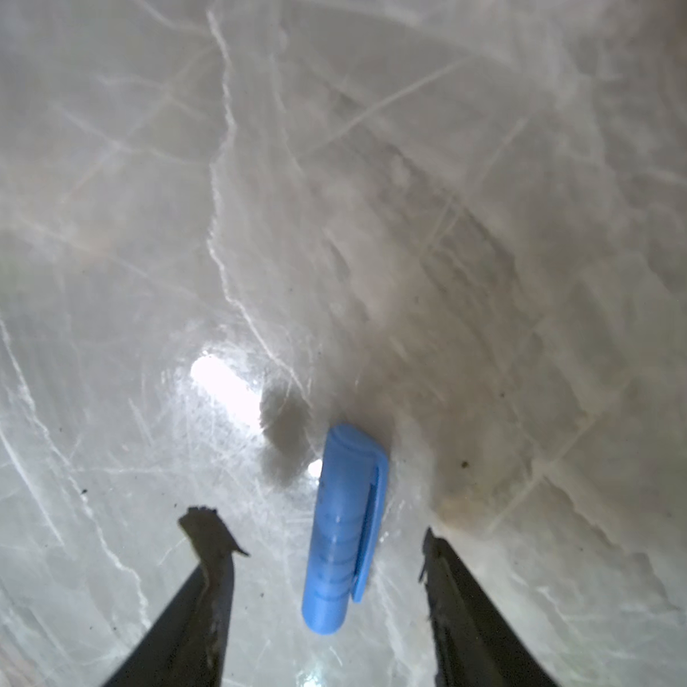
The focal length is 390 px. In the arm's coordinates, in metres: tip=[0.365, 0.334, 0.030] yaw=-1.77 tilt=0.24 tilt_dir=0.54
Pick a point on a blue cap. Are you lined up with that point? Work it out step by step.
Blue cap: at (343, 530)
Going straight down, the gripper lands at: (326, 542)
Gap right in the picture ≈ 0.004 m
Gap up in the picture ≈ 0.004 m
Picture right, in the arm's axes = (cos(yaw), sin(yaw)) = (cos(-1.77), sin(-1.77)) = (-0.198, -0.980)
Picture up, in the arm's axes = (-sin(yaw), cos(yaw)) = (0.980, -0.198)
Move = gap right × picture right + gap up × picture up = 0.004 × (-0.198, -0.980) + 0.004 × (0.980, -0.198) = (0.003, -0.005) m
Goal = tip + move = (0.365, 0.334) + (0.003, -0.005) = (0.368, 0.329) m
Length of the move = √(0.003² + (-0.005)²) = 0.006 m
Lined up (within 0.02 m)? 0.006 < 0.02, so yes
